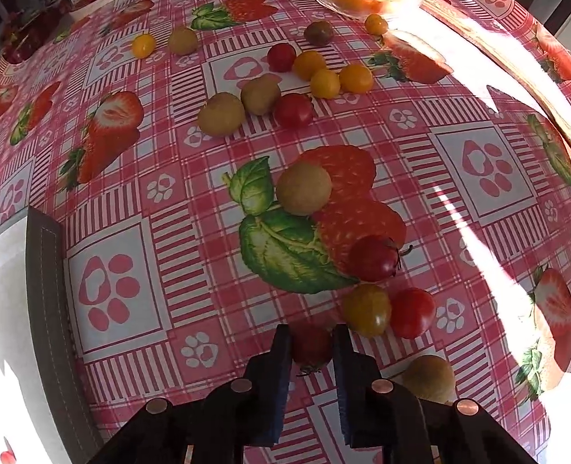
Is the camera closer to the spot at <456, 121> than to the dark red tomato seen at <373, 257>? Yes or no?
No
Estimate the camera's range to the spot at <267, 341>.
~12.3 centimeters
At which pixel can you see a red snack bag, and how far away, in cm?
I can't answer that: there isn't a red snack bag in the photo.
Find a red cherry tomato. Give the pixel, then the depth in cm.
<310, 347>, 11.0 centimeters
Point to a pink strawberry-print tablecloth.
<121, 233>
What distance separates the spot at <339, 321> from the camera?
~12.4 centimeters
